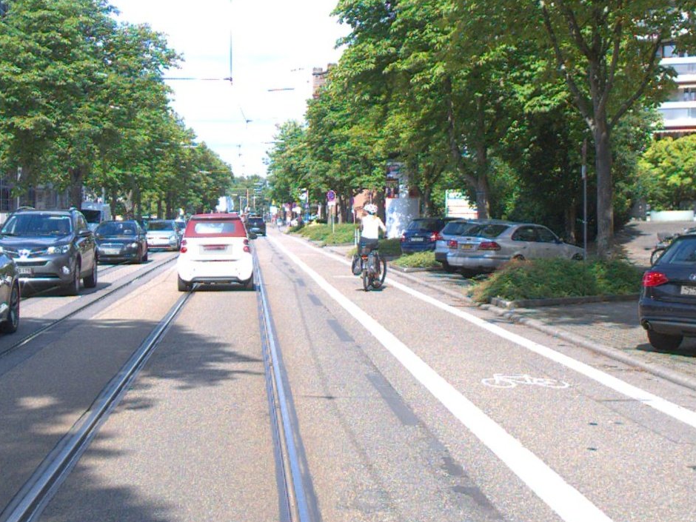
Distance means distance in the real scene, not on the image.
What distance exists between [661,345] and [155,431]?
8112mm

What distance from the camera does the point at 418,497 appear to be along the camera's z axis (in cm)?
679

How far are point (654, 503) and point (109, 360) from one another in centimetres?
719

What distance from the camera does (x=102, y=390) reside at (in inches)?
414

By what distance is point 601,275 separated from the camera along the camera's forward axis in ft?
82.5

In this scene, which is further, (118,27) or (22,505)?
(118,27)

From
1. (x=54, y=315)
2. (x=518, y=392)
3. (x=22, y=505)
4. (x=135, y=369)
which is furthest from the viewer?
(x=54, y=315)

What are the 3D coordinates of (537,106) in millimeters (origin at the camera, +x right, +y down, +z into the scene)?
(6484, -5042, 41375)

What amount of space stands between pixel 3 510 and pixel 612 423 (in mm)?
4954

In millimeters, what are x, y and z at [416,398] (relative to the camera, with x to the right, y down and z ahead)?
(582, 1129, 10409)

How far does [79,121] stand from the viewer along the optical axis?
5033cm

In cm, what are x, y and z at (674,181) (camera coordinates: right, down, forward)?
(1594, -376, 5983)

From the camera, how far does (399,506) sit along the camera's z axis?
6.50 metres

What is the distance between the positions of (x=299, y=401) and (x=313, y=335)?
18.4 feet

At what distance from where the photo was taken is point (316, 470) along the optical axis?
23.9 ft

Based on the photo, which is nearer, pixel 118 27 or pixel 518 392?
pixel 518 392

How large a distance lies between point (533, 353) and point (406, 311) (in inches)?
230

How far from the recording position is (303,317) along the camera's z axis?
59.8 ft

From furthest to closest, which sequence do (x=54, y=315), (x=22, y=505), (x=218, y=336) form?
(x=54, y=315) > (x=218, y=336) > (x=22, y=505)

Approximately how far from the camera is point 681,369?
12.5 m

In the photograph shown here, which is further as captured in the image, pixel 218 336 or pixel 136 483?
pixel 218 336

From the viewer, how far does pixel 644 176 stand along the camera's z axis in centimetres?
5191

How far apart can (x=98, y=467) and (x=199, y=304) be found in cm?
1328
